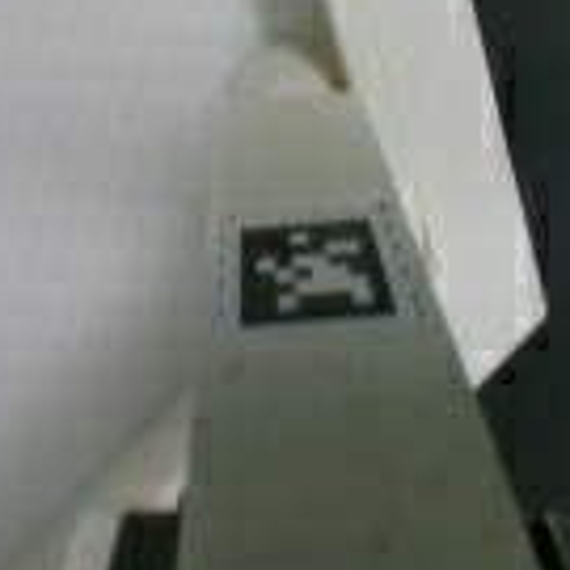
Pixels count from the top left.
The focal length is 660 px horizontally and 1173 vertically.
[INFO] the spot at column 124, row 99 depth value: 16.6 centimetres.
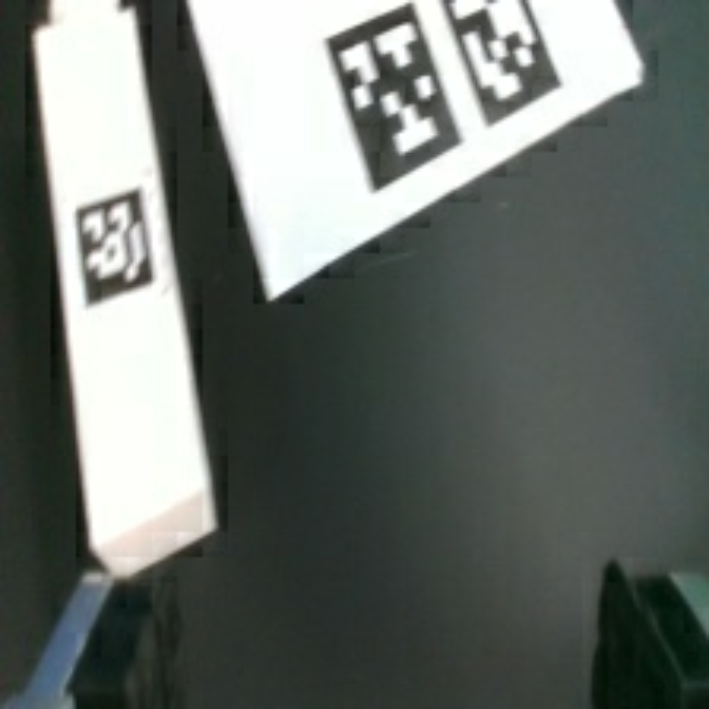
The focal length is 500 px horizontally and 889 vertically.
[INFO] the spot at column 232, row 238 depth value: 19.7 centimetres.
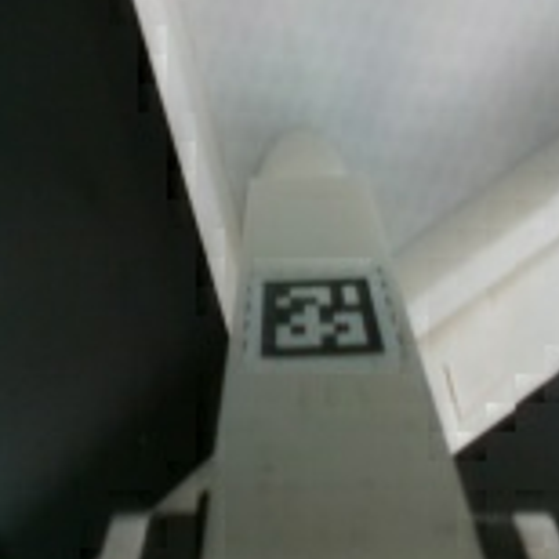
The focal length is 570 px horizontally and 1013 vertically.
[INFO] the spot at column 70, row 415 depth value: 19.8 centimetres.
